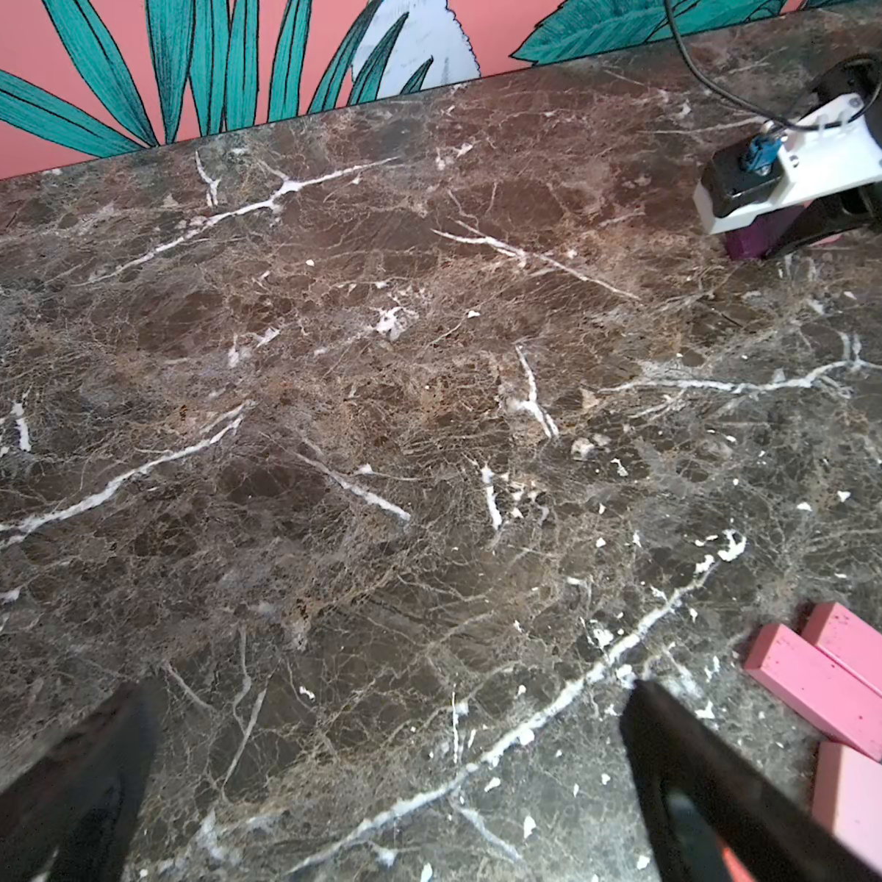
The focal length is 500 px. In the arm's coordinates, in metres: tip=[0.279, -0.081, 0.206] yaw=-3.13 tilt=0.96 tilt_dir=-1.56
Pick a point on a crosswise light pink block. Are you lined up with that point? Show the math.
Crosswise light pink block: pixel (861, 791)
Going straight down, the gripper lands at: (386, 710)
Gap right in the picture ≈ 0.227 m
Gap up in the picture ≈ -0.033 m
Picture right, in the arm's axes = (cos(yaw), sin(yaw)) = (cos(-3.13), sin(-3.13)) = (-1.000, -0.012)
Picture up, in the arm's axes = (-sin(yaw), cos(yaw)) = (0.012, -1.000)
Move = gap right · picture right + gap up · picture up = 0.227 · (-1.000, -0.012) + (-0.033) · (0.012, -1.000) = (-0.227, 0.030) m
Target = tip + move = (0.279, -0.081) + (-0.227, 0.030) = (0.052, -0.051) m
Distance to move = √((-0.227)² + 0.030²) = 0.229 m
Lined up (within 0.02 m)? 0.229 ≥ 0.02, so no
